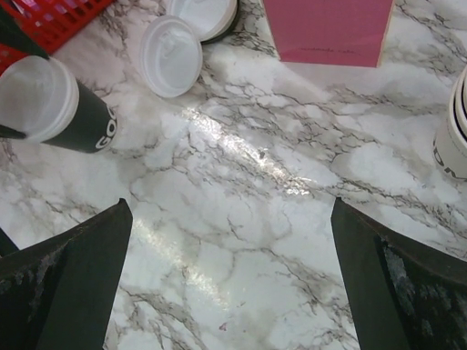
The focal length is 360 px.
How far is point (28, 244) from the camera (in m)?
0.442
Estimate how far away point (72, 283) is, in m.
0.100
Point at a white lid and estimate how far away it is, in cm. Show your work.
Position in the image: (170, 45)
Edges: (171, 16), (171, 96)
Span in the image = 96 − 16 = 80 px
Physical span ≈ 9.1 cm
Depth = focal length × physical span ÷ span in the image = 360 × 9.1 ÷ 80 = 41.0 cm
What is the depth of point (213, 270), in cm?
37.8
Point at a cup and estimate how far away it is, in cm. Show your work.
Position in the image: (38, 99)
Edges: (35, 142), (75, 78)
Span in the image = √((75 − 35)² + (142 − 78)²) = 75 px
Physical span ≈ 7.3 cm
Depth = focal length × physical span ÷ span in the image = 360 × 7.3 ÷ 75 = 35.0 cm
